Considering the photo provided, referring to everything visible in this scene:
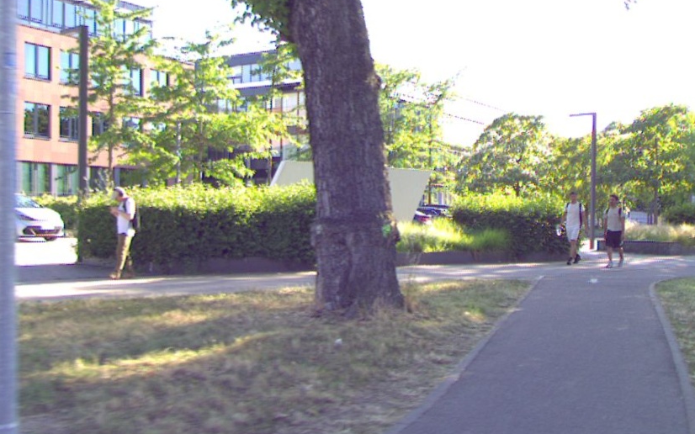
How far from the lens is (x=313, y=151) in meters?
9.85

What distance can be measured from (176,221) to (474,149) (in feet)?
125

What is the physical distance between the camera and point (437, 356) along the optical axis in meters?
7.68

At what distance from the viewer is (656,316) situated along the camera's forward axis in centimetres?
1053

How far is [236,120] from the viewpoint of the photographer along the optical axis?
36.0m

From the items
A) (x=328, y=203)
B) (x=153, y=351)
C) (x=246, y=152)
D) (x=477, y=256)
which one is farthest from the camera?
(x=246, y=152)

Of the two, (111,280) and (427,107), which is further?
(427,107)

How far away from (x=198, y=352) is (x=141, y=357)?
1.66ft

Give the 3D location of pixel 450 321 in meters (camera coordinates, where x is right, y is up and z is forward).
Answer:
(1.13, -1.12, 9.27)

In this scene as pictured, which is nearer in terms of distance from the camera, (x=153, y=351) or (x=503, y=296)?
(x=153, y=351)

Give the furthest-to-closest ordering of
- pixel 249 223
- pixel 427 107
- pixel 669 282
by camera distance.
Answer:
pixel 427 107
pixel 249 223
pixel 669 282

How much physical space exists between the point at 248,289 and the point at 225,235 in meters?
4.04

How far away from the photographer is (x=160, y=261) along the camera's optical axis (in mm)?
15184

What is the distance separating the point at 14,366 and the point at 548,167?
47576 millimetres

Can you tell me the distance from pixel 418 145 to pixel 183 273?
37386 millimetres

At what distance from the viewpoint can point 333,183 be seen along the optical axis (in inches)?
381

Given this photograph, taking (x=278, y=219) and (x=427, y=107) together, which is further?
(x=427, y=107)

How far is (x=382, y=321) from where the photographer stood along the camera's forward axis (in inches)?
350

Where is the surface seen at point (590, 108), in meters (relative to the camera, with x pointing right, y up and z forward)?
(8.39, 3.63, 29.13)

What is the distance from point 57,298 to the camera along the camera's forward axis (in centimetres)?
1048

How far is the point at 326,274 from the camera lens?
32.1ft

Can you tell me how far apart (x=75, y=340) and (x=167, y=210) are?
741 cm

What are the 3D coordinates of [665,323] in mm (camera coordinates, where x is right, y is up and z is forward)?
(3758, -1213, 9952)
